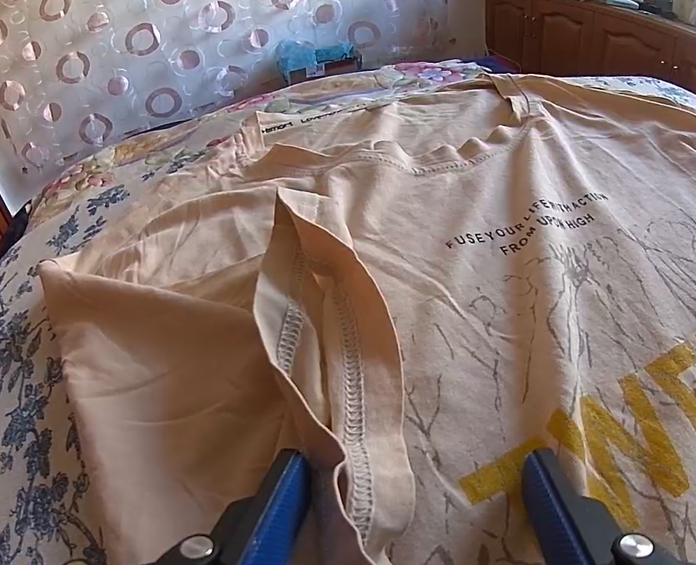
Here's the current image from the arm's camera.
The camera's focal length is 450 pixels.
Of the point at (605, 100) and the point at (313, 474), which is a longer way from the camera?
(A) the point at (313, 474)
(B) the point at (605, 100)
B
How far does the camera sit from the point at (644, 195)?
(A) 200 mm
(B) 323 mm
A
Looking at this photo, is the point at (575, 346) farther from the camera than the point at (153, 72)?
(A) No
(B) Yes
A
